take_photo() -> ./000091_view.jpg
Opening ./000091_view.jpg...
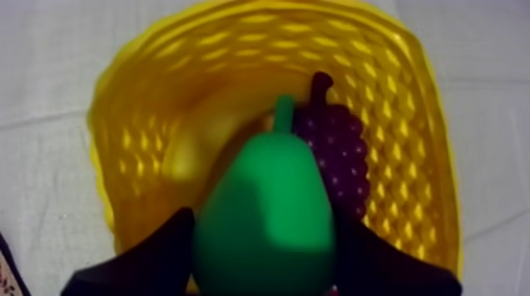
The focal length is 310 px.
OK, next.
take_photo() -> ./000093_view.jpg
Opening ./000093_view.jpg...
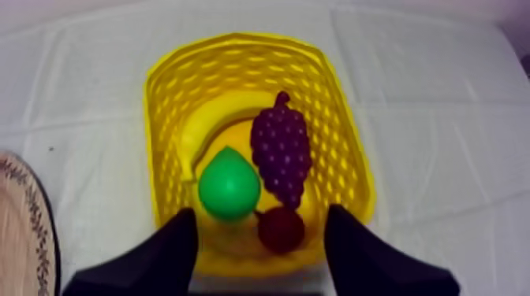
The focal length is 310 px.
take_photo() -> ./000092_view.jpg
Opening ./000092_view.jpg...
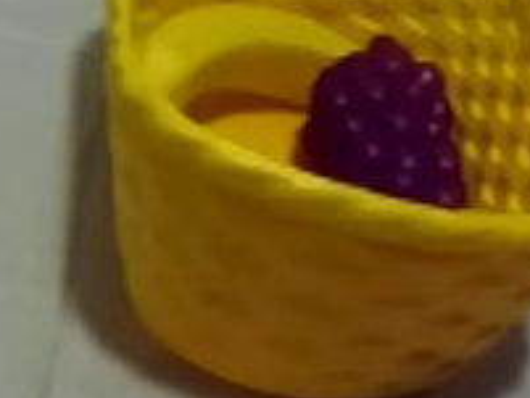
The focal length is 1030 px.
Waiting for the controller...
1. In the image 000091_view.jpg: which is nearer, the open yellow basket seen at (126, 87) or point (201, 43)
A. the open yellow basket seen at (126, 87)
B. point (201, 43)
A
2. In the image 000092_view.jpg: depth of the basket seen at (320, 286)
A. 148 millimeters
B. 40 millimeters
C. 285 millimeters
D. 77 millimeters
C
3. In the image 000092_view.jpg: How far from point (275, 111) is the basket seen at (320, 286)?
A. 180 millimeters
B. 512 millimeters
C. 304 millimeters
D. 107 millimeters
A
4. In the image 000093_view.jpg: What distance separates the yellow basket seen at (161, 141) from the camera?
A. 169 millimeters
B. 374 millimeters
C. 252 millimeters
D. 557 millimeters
C
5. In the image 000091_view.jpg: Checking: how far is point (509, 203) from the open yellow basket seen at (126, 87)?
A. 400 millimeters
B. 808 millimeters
A
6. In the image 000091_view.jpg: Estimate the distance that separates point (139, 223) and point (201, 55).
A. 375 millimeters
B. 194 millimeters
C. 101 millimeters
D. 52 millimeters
C
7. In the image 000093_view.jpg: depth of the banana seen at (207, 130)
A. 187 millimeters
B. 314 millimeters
B
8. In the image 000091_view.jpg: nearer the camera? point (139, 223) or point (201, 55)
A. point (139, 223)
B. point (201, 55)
A
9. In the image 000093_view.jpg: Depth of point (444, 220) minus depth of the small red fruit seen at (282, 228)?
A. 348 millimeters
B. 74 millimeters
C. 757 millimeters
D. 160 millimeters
B
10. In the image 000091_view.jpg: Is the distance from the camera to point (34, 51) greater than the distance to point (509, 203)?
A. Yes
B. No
B
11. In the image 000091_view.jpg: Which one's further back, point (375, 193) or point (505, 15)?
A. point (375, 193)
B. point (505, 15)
B
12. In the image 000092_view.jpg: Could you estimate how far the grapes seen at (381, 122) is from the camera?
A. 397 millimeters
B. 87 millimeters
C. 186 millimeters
A
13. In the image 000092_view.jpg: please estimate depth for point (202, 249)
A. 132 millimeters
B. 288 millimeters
B
